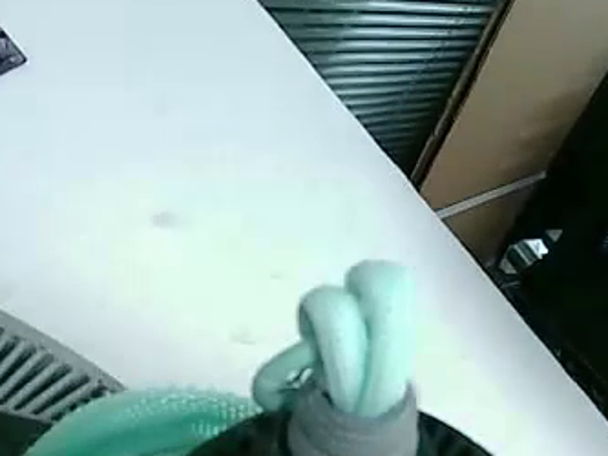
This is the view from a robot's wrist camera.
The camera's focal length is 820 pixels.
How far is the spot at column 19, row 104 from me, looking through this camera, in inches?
20.6 in

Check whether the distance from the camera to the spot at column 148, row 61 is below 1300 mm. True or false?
true

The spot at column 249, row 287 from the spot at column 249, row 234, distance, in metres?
0.044 m

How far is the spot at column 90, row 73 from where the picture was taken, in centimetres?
57.2 cm

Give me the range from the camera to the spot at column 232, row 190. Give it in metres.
0.547 m

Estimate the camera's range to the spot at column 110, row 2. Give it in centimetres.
64.0 cm

